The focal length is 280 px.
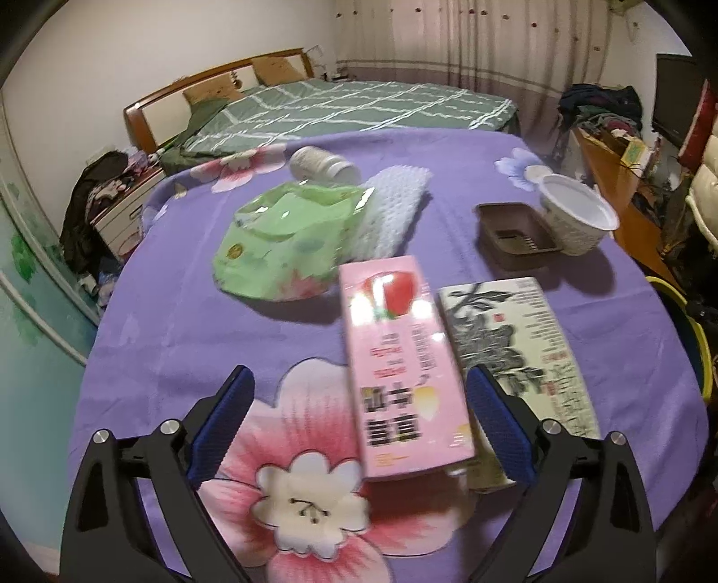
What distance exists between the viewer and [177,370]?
0.567ft

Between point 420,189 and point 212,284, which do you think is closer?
point 212,284

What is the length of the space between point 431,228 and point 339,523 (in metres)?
0.24

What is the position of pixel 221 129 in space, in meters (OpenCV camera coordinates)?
(-0.853, -1.047, 1.352)

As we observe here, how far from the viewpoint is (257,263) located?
0.22 metres

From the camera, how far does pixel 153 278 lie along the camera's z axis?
0.24m

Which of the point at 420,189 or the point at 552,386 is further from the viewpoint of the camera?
the point at 420,189

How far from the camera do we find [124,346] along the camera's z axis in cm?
19.0

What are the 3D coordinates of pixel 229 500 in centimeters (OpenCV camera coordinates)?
(-7.4, 11.9, 11.5)

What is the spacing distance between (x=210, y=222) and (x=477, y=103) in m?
1.74

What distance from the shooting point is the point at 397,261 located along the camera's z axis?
6.58 inches

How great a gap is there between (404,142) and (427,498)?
42.0 centimetres

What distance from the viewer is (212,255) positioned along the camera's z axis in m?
0.25

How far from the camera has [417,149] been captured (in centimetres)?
35.6

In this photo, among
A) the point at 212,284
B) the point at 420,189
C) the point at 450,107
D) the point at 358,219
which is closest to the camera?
the point at 358,219

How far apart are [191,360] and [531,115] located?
10.094ft

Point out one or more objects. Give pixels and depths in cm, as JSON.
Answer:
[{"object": "printed box", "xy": [516, 354], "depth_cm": 12.8}, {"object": "pink carton", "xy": [400, 368], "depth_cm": 12.6}, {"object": "green pack", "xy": [287, 242], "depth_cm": 21.5}, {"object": "table", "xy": [180, 323], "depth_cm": 20.2}]

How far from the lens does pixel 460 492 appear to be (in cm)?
11.3
